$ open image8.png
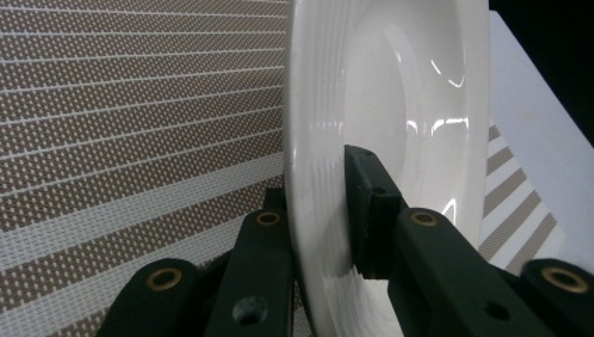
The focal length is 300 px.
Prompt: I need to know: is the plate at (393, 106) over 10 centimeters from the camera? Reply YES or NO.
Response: YES.

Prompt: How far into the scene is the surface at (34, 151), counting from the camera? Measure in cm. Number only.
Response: 10.5

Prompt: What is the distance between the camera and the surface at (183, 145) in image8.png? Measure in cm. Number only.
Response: 13.2

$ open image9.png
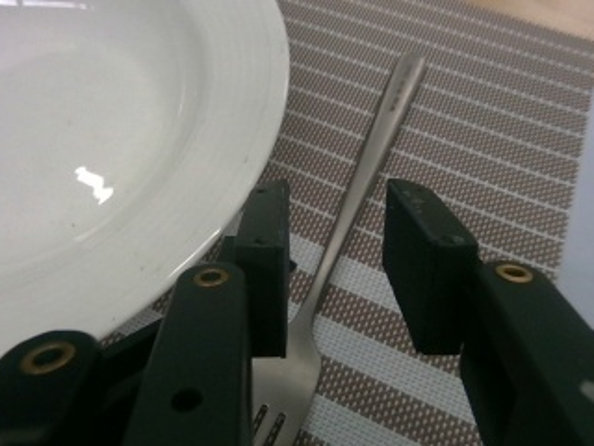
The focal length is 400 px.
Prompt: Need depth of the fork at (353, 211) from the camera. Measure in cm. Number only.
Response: 14.7

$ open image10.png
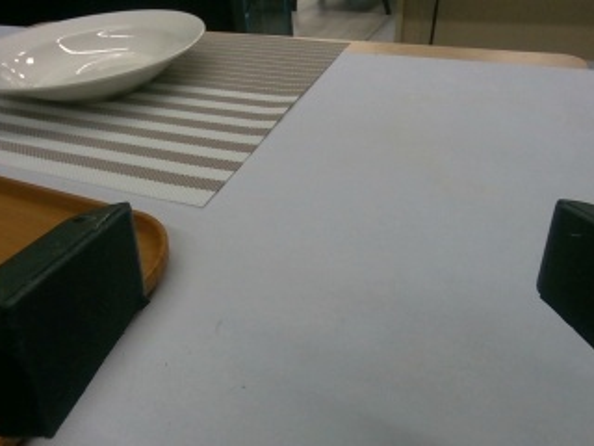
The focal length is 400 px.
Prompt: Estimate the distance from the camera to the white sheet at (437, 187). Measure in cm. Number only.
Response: 22.9

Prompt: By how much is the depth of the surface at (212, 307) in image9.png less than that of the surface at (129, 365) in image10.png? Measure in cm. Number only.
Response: 9.1

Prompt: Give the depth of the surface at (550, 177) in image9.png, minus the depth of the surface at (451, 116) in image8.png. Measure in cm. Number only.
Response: -3.6

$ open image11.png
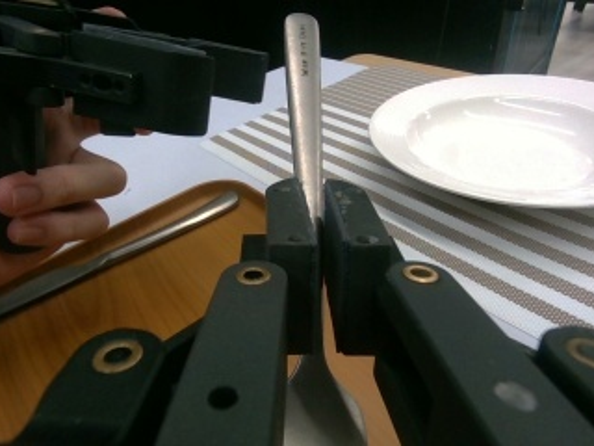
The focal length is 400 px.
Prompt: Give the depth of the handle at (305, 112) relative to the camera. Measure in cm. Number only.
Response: 12.0

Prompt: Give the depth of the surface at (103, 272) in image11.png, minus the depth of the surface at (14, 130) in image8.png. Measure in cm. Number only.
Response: 16.3

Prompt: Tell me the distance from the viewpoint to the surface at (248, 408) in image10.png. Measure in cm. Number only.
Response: 14.1

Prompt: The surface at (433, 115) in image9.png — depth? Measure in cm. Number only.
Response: 17.0

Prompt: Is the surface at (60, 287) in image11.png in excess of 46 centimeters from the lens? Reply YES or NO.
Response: NO.

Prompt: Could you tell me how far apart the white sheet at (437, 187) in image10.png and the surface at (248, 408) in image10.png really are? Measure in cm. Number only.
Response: 15.7

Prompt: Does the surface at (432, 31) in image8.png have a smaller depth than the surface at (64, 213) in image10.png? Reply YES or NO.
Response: YES.

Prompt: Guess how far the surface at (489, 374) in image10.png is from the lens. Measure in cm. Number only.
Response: 14.1

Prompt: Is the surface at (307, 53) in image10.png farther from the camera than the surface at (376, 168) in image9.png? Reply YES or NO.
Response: YES.

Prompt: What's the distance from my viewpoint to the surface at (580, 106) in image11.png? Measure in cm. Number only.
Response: 33.6

